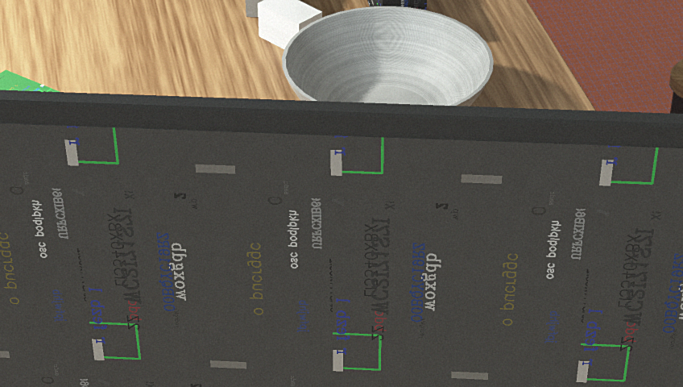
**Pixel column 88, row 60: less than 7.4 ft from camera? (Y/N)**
Y

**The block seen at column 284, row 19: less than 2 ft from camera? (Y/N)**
N

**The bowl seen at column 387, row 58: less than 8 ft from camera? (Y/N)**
Y

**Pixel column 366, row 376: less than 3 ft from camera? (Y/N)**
Y

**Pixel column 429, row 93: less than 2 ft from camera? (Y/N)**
N

